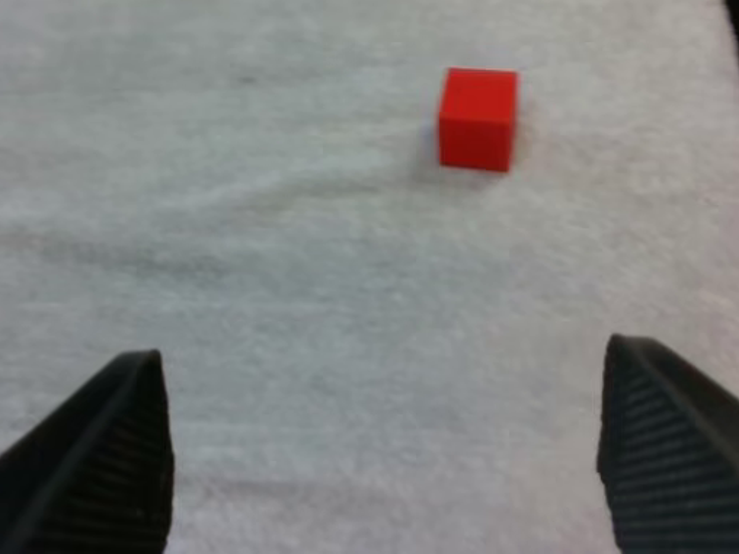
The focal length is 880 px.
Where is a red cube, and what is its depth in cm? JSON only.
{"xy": [476, 121], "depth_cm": 47.5}
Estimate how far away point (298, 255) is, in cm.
48.0
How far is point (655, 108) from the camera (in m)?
0.516
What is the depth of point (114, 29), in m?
0.612
